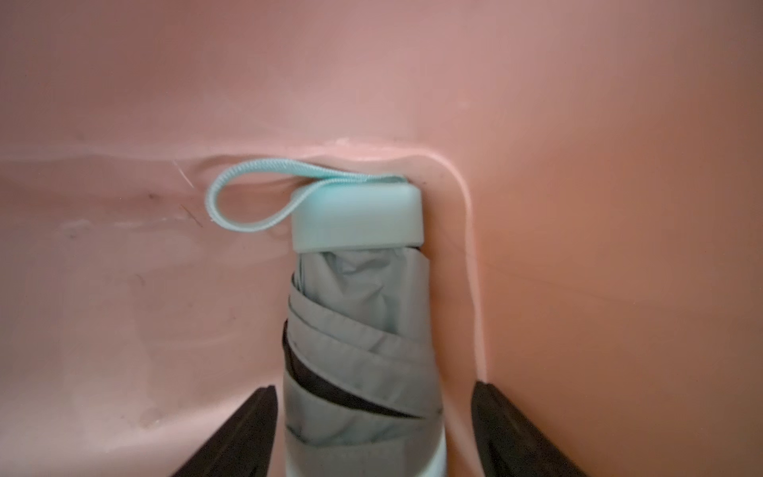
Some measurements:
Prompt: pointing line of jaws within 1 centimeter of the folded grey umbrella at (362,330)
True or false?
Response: false

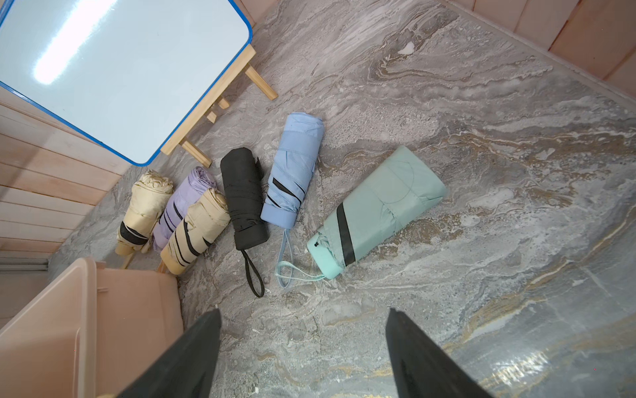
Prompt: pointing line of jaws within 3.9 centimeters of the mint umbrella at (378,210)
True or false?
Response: false

